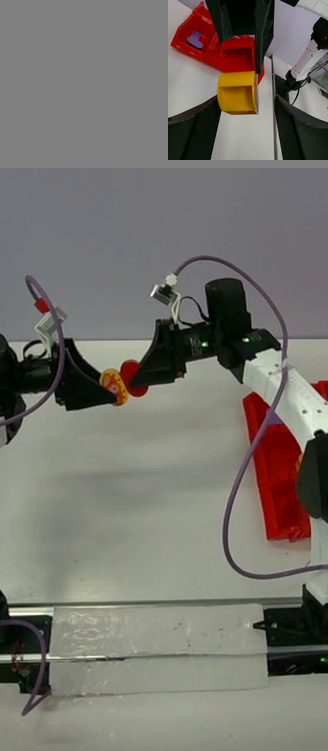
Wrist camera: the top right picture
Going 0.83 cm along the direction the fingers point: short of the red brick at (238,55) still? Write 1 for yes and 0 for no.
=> 1
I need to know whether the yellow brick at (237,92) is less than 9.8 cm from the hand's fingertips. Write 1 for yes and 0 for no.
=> 1
